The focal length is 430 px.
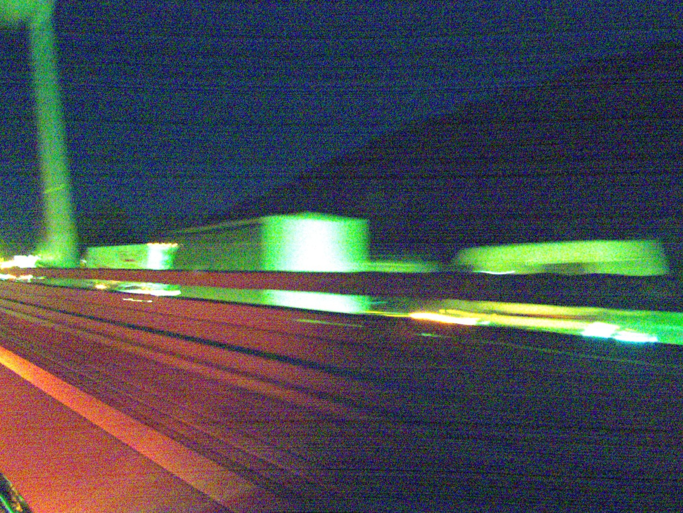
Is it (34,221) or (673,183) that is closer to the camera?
(34,221)

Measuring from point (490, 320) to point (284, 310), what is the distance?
7.54 m

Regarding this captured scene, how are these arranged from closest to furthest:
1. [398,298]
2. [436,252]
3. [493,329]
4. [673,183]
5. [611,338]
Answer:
[611,338] < [493,329] < [398,298] < [436,252] < [673,183]

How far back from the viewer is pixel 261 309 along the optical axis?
396 inches

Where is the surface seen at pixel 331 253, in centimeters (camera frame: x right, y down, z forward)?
(-26, -8, 1082)

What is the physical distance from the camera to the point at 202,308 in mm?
11512

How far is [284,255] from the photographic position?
962cm

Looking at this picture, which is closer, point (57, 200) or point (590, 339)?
point (590, 339)

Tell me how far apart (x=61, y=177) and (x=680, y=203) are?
79.2 metres

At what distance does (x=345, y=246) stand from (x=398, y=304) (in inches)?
330

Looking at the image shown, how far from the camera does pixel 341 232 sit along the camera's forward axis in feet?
36.3

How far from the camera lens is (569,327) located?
7.20ft

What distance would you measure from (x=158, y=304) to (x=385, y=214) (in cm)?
4989

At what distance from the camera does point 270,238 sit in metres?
9.92

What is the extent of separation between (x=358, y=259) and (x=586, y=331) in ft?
4.50

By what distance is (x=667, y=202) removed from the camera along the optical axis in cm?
6757

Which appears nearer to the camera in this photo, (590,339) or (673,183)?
(590,339)

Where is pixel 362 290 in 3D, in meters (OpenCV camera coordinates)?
(0.14, 0.23, 2.98)

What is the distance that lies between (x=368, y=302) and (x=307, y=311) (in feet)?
20.5

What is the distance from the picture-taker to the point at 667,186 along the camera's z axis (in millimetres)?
68336

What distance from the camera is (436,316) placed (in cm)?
261

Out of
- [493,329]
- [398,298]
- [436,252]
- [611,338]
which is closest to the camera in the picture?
[611,338]

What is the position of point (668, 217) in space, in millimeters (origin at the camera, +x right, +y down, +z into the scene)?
(50373, -5780, 68307)
